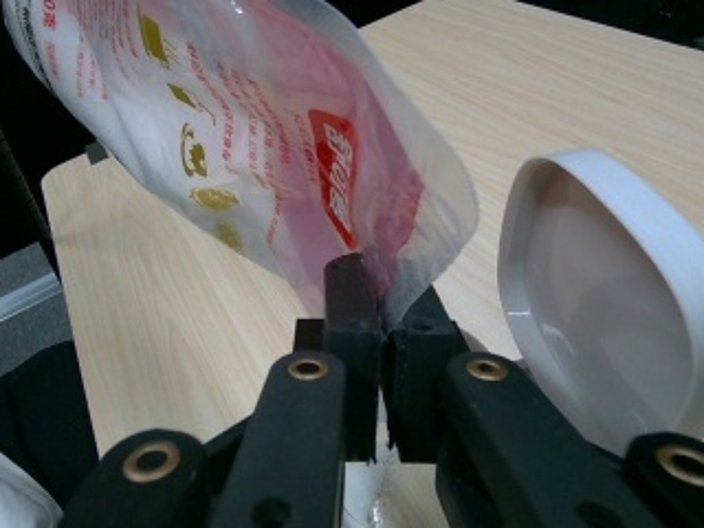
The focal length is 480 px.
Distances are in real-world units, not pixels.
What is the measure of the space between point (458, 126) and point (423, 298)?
37.6 cm

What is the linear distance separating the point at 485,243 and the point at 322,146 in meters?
0.248

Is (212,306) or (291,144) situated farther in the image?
(212,306)

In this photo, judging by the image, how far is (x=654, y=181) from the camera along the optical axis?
1.162 feet

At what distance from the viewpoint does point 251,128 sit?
136 millimetres

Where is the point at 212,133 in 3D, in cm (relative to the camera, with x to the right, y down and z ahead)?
(-4.4, -4.1, 14.9)

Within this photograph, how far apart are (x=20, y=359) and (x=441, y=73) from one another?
47.63 inches

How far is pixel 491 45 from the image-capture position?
530 millimetres

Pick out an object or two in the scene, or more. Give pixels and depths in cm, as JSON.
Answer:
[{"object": "pouch", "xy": [282, 141], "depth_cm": 13.0}]

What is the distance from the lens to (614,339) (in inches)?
4.58

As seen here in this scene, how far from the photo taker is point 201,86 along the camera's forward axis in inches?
5.36

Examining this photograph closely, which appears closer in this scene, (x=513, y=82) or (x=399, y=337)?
(x=399, y=337)

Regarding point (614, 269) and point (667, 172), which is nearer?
point (614, 269)

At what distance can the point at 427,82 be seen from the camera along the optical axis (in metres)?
0.499

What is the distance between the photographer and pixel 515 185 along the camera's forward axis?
0.460ft

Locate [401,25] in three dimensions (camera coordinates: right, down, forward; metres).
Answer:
(0.061, -0.300, 0.601)

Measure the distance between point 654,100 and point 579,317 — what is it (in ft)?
1.253

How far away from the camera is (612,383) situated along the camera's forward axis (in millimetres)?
122
